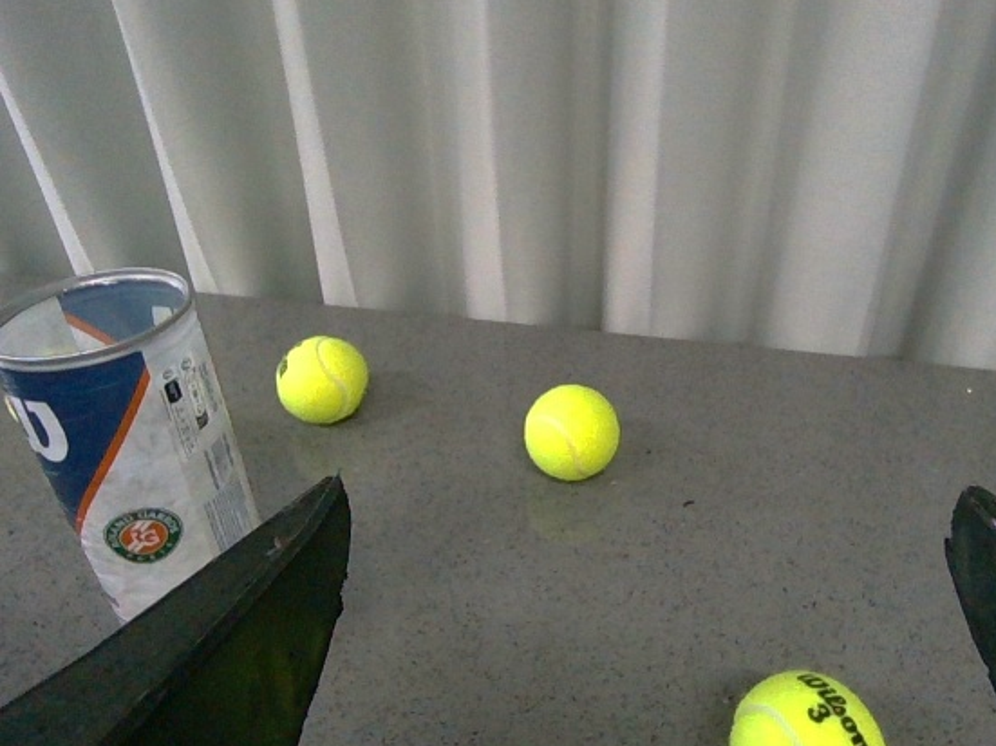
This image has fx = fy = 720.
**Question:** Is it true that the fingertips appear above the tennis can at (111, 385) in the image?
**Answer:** No.

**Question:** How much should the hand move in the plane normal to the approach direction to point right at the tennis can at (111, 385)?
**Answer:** The sideways and vertical offset from the gripper's axis to the tennis can at (111, 385) is 7 inches left and 3 inches down.

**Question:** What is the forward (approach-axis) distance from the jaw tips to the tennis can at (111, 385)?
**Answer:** Roughly 6 inches ahead of the tips.

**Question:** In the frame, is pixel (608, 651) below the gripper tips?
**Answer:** Yes.

